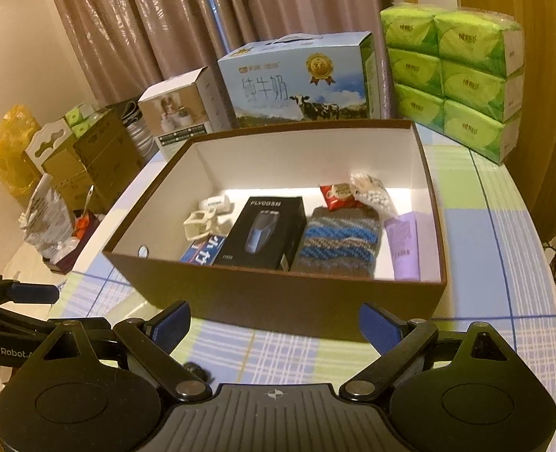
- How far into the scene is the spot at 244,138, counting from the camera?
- That's 41.7 cm.
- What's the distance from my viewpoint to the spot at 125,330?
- About 7.7 cm.
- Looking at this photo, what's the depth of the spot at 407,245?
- Around 30.8 cm.
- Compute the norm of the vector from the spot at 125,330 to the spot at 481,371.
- They're about 10.3 cm apart.
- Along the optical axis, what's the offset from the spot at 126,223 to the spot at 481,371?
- I'd say -26.7 cm.
